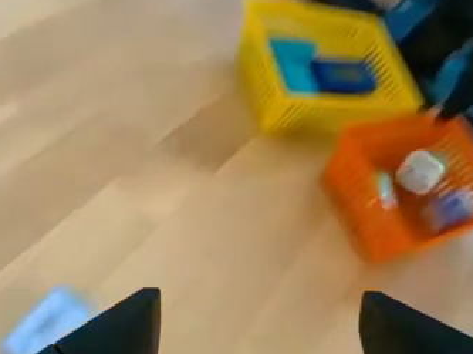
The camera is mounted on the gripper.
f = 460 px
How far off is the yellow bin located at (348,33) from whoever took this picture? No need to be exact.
about 46 cm
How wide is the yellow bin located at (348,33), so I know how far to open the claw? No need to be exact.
about 16 cm
